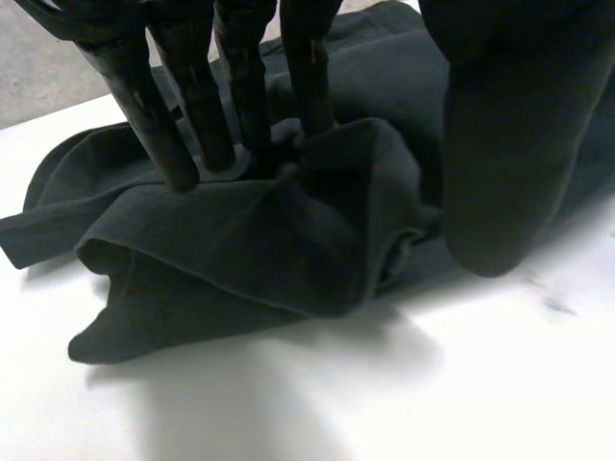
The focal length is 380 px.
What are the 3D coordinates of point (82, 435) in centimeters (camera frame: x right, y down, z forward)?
(-13.2, 11.8, 21.8)

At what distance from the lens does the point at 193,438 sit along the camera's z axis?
21.2cm

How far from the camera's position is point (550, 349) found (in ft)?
0.729

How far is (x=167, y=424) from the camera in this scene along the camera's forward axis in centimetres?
21.8

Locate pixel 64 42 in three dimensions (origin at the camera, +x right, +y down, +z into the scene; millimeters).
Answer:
(-360, -283, 552)

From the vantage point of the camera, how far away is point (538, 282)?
0.825 feet

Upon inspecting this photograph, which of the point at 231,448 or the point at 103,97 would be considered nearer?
the point at 231,448

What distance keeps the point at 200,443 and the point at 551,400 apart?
19.6 centimetres

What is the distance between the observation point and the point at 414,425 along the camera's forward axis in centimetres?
20.4

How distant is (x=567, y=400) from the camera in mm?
204

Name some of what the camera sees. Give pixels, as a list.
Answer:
- rumpled cloth [239,250]

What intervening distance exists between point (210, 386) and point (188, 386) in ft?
0.046

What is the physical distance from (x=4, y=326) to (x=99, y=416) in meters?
0.111

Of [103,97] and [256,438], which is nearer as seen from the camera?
[256,438]

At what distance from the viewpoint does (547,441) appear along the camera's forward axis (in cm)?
19.2

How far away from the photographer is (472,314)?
24.1 centimetres

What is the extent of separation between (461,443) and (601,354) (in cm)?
10.1
